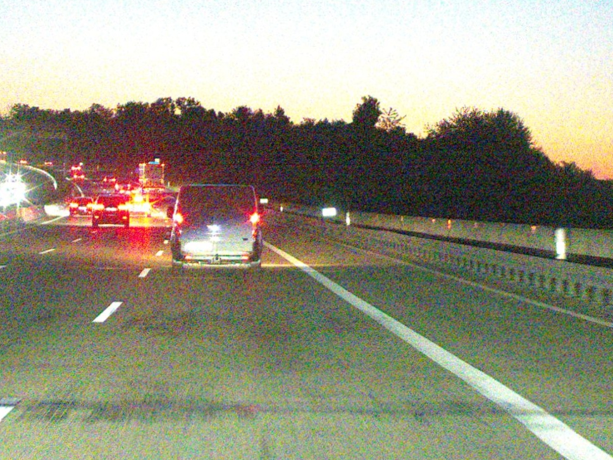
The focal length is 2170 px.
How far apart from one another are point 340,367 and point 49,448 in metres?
7.38

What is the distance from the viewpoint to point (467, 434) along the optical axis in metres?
15.0

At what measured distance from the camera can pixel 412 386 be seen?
61.6 ft

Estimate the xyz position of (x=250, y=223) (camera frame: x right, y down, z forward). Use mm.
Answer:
(-1178, -137, 45139)

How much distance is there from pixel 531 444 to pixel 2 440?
3.51 metres

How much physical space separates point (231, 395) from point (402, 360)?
15.7ft

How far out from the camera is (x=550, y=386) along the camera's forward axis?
747 inches

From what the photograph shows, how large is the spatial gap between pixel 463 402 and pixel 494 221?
132 feet

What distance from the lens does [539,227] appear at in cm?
4918

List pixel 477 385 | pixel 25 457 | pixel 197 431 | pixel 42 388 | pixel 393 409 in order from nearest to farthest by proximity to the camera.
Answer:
pixel 25 457 → pixel 197 431 → pixel 393 409 → pixel 42 388 → pixel 477 385

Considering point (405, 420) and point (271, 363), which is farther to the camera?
point (271, 363)

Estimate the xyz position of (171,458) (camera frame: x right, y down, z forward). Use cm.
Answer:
(-83, 140, 1334)

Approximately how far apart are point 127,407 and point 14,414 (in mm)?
1118

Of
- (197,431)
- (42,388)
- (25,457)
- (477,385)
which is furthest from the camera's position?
(477,385)

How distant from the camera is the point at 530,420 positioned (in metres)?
15.9

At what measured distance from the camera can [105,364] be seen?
823 inches

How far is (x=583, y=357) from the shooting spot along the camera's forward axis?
23204 mm

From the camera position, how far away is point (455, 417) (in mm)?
16177

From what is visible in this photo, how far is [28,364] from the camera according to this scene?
20.5 metres

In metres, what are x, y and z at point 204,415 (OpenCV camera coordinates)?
(-0.75, 1.35, 15.89)

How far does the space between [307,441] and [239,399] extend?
301 centimetres

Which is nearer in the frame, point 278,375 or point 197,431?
point 197,431

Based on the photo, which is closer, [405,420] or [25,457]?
[25,457]
